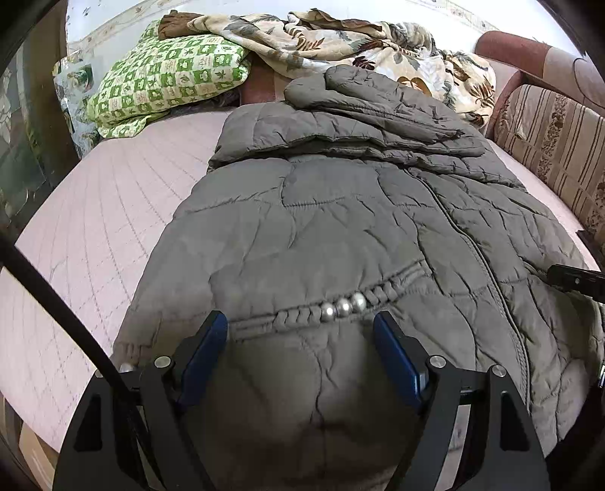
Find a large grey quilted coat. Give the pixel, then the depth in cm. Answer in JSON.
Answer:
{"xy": [340, 211], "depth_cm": 17.8}

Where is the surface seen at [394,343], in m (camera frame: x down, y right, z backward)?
(0.037, 0.038, -0.085)

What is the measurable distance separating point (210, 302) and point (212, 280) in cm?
1.6

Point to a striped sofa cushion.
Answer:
(556, 150)

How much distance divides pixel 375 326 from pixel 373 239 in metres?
0.066

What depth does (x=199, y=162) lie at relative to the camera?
31.6 cm

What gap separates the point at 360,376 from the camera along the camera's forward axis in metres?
0.096

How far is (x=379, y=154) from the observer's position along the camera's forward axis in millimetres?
262

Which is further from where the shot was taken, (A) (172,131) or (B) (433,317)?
(A) (172,131)

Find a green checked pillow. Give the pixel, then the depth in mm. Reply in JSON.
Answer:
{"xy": [166, 83], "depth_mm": 388}

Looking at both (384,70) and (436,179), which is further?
(384,70)

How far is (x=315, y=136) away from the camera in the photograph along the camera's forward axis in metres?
0.238

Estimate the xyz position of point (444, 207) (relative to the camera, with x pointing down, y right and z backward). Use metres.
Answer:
(-0.045, 0.140, -0.195)

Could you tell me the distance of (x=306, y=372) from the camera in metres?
0.099

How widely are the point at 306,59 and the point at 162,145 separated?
0.384 metres

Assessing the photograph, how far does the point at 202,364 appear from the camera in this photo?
7.8 centimetres

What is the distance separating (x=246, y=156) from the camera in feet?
0.788

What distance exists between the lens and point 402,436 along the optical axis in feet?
0.238

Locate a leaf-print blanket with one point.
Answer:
(340,34)

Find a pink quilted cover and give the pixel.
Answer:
(98,211)

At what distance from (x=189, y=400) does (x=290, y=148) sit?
0.253 metres

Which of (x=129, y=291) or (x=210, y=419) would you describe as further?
(x=129, y=291)
